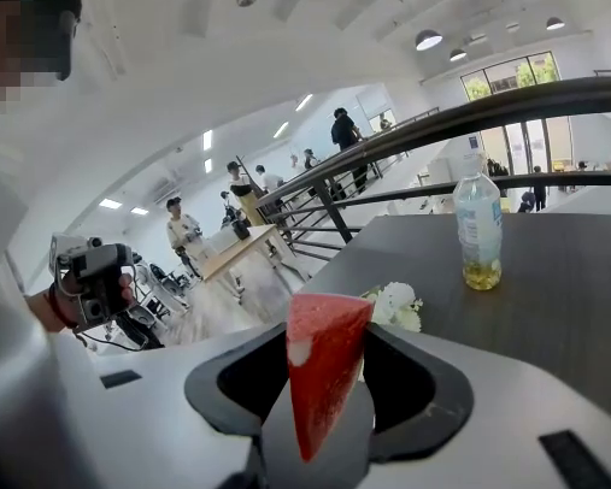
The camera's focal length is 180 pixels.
depth of the point at (207, 109): 1.85 m
watermelon pixel: (322, 375)
camera range to the point at (210, 307): 3.05 m
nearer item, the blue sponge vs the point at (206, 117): blue sponge not found
